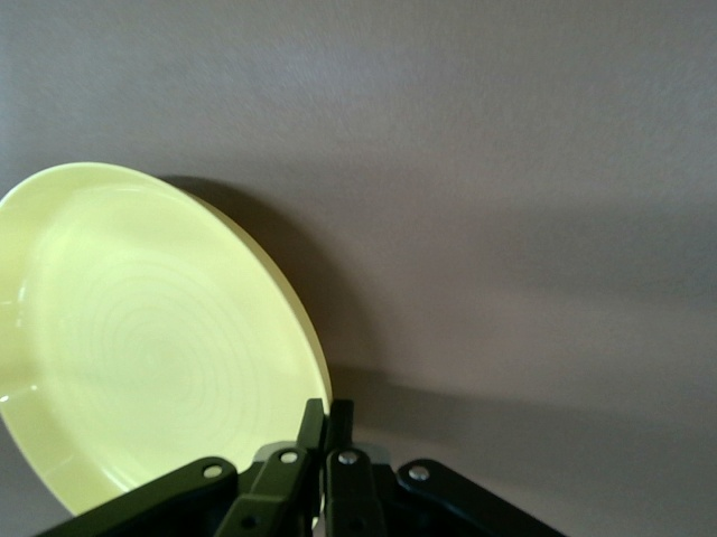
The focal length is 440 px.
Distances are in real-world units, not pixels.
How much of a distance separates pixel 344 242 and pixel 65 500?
0.19 m

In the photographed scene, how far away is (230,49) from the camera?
157mm

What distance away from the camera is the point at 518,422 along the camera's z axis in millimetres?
165

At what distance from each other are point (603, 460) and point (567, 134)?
11.9cm

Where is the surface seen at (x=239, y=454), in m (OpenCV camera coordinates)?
(-0.055, 0.083, 0.194)

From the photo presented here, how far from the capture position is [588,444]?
16.0cm

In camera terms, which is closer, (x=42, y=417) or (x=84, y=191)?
(x=84, y=191)

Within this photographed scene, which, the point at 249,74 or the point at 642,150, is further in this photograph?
the point at 249,74

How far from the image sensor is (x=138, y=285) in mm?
188

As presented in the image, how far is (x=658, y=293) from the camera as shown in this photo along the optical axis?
141 millimetres

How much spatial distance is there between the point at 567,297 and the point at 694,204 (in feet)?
0.15

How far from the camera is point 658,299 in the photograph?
0.14 metres

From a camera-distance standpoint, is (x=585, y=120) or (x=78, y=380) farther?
(x=78, y=380)

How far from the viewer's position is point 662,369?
0.15 metres

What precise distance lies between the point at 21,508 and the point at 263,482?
9.92 inches

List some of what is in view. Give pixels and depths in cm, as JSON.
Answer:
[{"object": "tilted yellow plate", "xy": [146, 336], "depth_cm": 19.6}]

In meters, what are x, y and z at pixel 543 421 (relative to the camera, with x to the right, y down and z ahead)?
(0.069, 0.057, 0.162)

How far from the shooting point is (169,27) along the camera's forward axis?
0.16 metres
